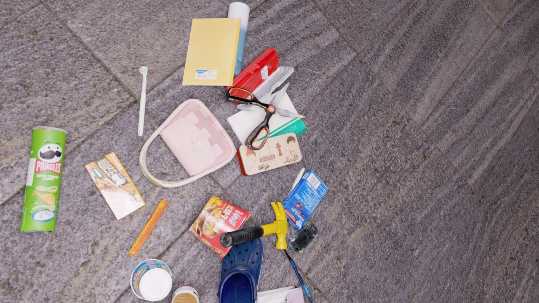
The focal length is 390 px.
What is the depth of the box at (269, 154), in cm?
107.6
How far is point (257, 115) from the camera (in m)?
1.129
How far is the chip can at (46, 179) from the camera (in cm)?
86.8
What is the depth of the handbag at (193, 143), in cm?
99.9
